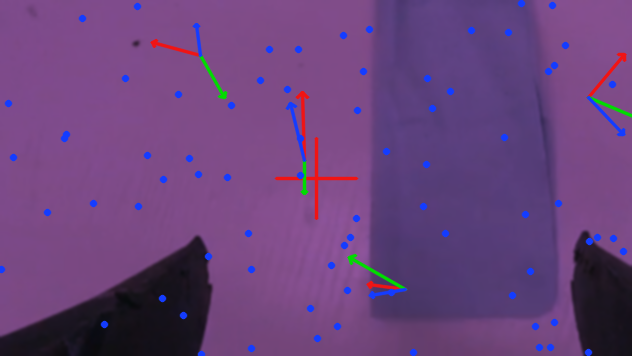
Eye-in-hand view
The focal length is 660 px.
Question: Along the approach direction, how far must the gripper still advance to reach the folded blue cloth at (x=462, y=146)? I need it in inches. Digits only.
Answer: 3.4

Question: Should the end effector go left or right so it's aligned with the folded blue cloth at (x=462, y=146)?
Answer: right

